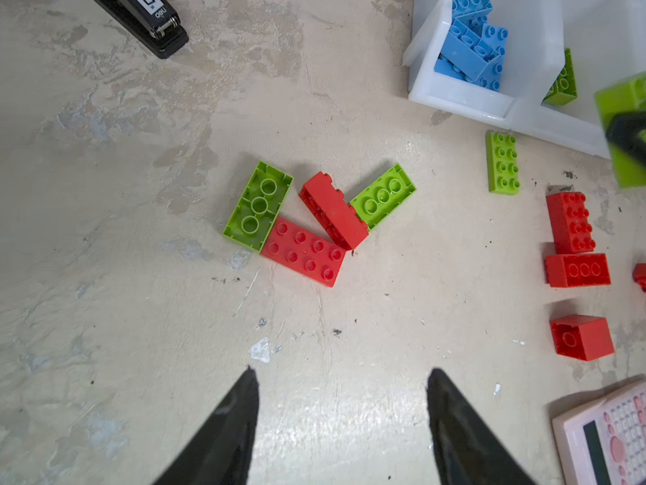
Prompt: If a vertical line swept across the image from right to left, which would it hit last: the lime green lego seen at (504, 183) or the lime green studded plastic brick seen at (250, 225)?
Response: The lime green studded plastic brick.

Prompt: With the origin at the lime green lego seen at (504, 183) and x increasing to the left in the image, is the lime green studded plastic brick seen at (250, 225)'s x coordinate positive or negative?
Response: Positive.

